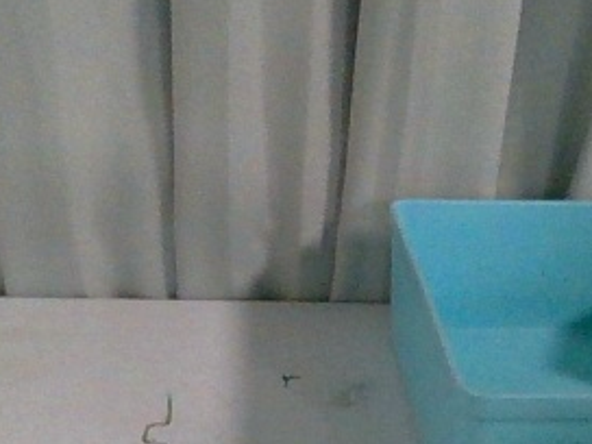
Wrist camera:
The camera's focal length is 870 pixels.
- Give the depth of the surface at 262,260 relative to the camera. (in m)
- The distance from the camera to the surface at 262,260 is 0.666 meters.
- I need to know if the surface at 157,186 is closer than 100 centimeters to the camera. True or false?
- true
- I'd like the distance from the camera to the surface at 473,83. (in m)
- In camera coordinates, the surface at 473,83 has a depth of 0.596 meters.
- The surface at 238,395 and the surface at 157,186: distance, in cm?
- From the surface at 238,395 to the surface at 157,186 it is 16.8 centimeters.
